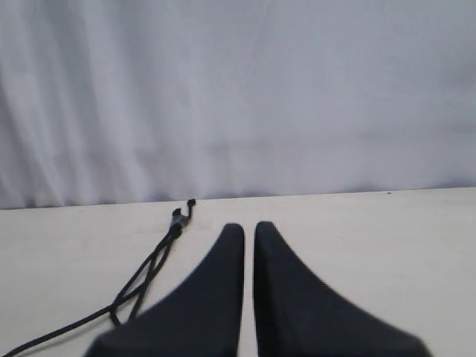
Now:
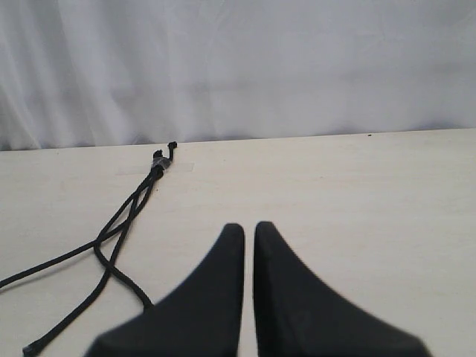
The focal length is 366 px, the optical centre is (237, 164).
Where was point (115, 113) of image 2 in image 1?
[137, 171]
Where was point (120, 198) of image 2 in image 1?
[139, 259]
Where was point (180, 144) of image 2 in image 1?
[199, 201]
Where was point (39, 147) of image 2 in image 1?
[63, 204]
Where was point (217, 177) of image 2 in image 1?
hidden
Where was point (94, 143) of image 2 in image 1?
[116, 201]
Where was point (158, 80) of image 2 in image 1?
[179, 140]
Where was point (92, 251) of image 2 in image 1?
[108, 315]
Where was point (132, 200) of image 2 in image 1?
[149, 261]
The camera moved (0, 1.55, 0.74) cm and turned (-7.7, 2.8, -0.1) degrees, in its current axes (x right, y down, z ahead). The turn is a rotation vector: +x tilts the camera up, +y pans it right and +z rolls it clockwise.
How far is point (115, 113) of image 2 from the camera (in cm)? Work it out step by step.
In image 1: (137, 171)
Lens distortion: small
Corrected for the turn = (137, 171) rotated by (7.7, -2.8, 0.1) degrees = (117, 121)
Disparity in y = 121 - 113 = 8 px, too small to triangulate
Depth ≈ 74.3 cm
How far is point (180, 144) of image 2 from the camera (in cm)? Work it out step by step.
In image 1: (199, 201)
Lens distortion: small
Corrected for the turn = (199, 201) rotated by (7.7, -2.8, 0.1) degrees = (181, 152)
Disparity in y = 152 - 144 = 8 px, too small to triangulate
Depth ≈ 75.8 cm
